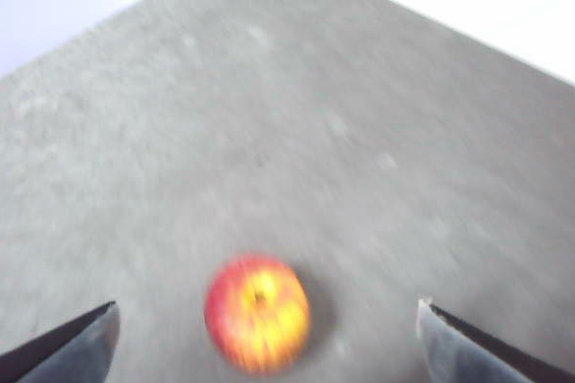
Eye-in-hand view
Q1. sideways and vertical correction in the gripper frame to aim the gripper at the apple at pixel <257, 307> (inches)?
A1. 0.4 inches left, 2.8 inches down

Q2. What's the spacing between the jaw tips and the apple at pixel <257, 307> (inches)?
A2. roughly 5.5 inches

